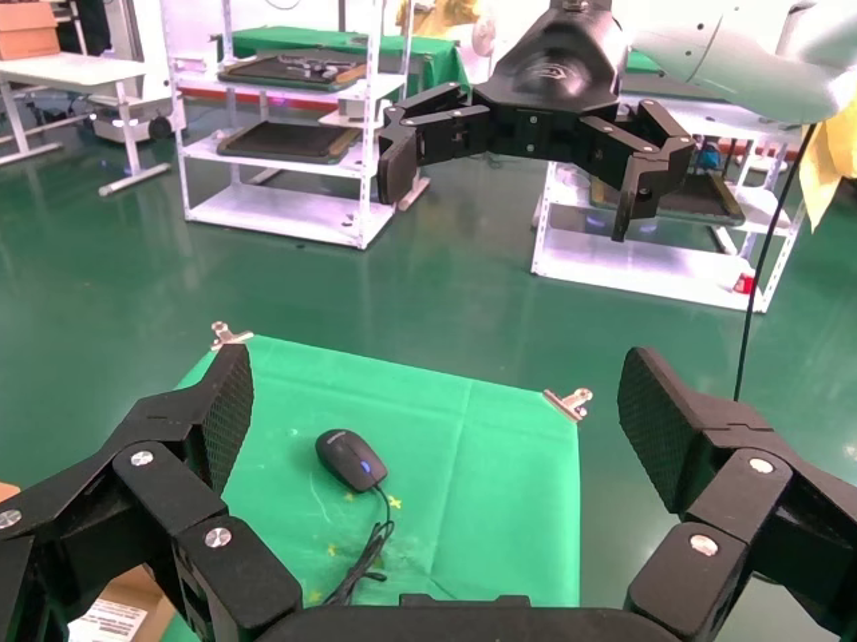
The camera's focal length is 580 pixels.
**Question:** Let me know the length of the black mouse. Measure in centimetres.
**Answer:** 9.2 cm.

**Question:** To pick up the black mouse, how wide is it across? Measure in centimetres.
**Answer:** 5.3 cm.

